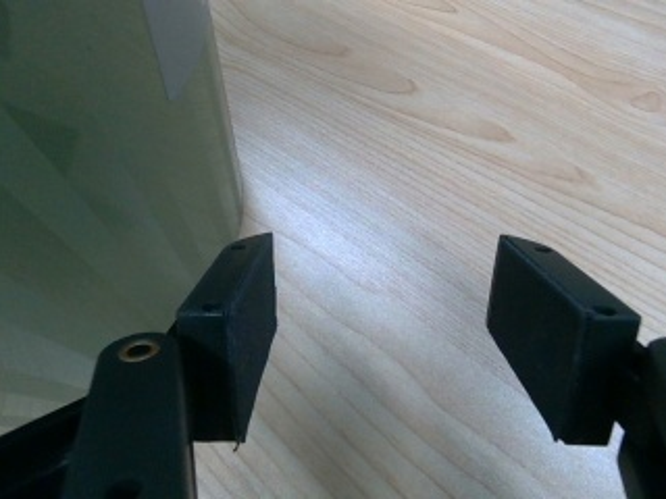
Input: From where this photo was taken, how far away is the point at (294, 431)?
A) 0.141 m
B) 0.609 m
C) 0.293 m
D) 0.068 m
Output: A)
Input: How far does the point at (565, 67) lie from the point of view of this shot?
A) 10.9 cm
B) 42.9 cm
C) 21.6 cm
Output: C)
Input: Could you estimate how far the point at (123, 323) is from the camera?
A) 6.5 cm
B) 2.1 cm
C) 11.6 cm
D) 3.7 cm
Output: C)
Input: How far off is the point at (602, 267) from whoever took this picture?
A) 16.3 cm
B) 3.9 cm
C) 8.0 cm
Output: A)
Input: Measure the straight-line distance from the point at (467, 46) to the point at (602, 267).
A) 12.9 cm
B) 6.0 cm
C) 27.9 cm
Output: A)
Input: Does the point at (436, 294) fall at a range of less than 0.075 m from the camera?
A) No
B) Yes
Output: A)
